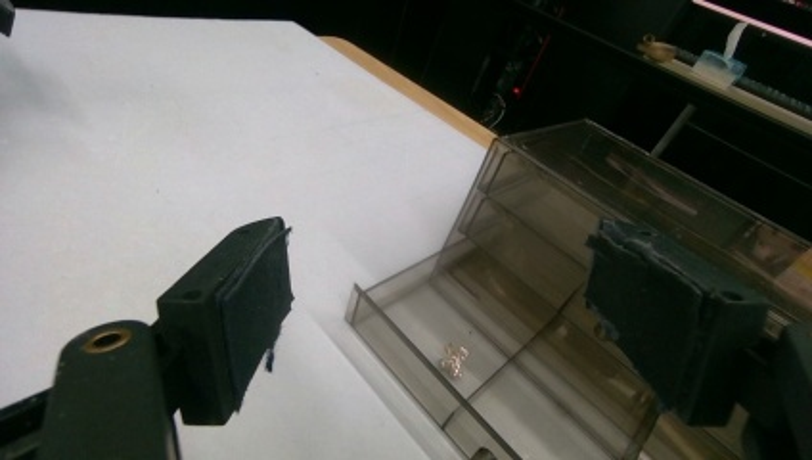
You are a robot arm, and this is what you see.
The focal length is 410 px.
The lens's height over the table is 18.7 centimetres.
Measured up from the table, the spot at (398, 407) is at 0.0 centimetres.
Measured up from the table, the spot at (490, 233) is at 5.2 centimetres.
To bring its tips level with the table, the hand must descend 12.0 centimetres.
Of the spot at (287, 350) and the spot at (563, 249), the spot at (563, 249) is higher.
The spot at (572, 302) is 5.0 centimetres above the table.
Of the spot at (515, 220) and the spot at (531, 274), the spot at (531, 274) is lower.
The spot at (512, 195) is 8.1 centimetres above the table.
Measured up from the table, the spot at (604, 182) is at 7.6 centimetres.
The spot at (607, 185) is 7.5 centimetres above the table.
